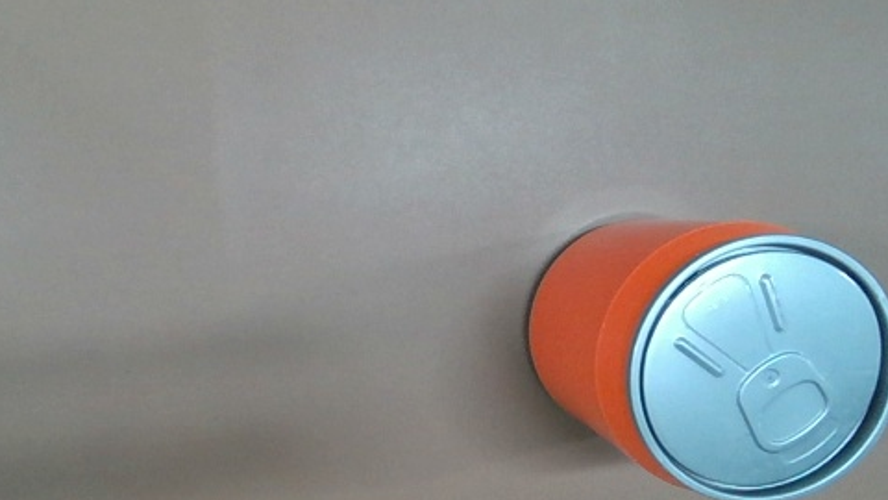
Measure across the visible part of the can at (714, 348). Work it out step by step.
True span ≈ 16.3 cm
Endpoints: (669, 480), (759, 223)
Span in pixels = √((759 - 669)² + (480 - 223)²) = 272 px
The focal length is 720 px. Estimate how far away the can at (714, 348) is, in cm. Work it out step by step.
Depth = focal length × true span / span in pixels = 720 × 16.3 / 272 = 43.1 cm
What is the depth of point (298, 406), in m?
0.637
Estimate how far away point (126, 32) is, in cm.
58.2
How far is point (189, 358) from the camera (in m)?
0.629
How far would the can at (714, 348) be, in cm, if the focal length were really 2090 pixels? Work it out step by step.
Depth = focal length × true span / span in pixels = 2090 × 16.3 / 272 = 125.2 cm
